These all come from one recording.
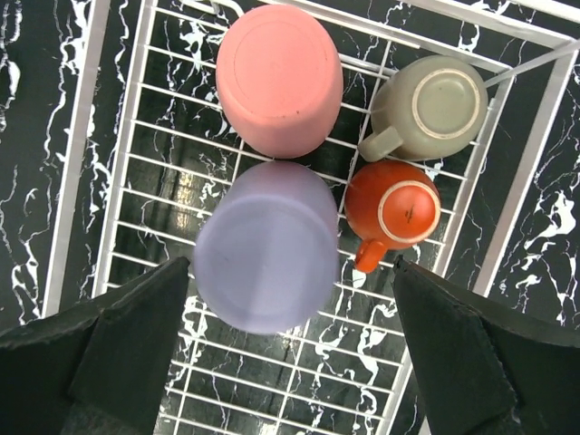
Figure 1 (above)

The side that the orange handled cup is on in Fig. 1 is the right.
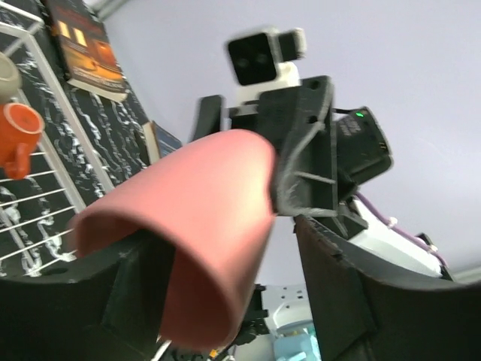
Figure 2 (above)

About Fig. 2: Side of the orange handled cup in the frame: left.
